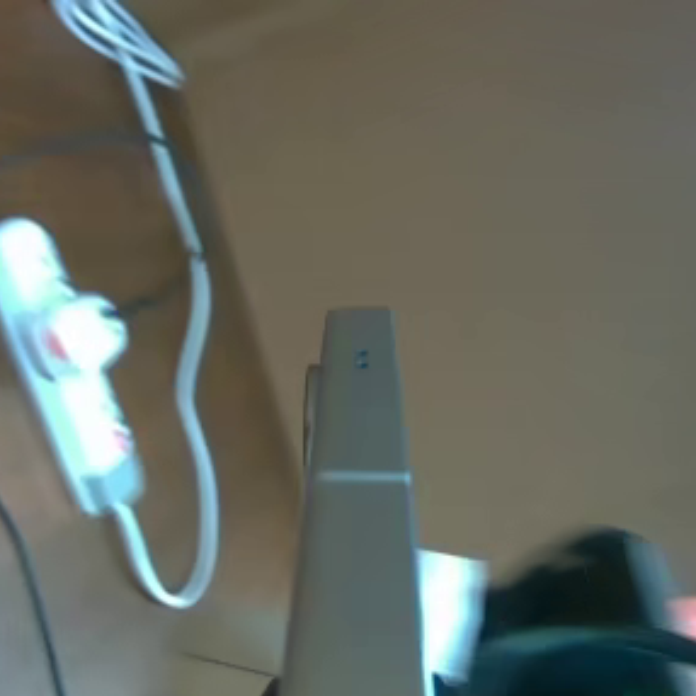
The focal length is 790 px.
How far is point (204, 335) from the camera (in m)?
0.798
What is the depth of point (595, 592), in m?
0.225
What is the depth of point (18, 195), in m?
0.556
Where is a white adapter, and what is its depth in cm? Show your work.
Pixel: (64, 328)
Edges: (18, 220), (134, 500)
Span in the image = sqrt((134 - 18)^2 + (500 - 220)^2) = 303 px
Real span: about 20.7 cm
Depth = focal length * real span / span in the image = 790 * 20.7 / 303 = 54.0 cm
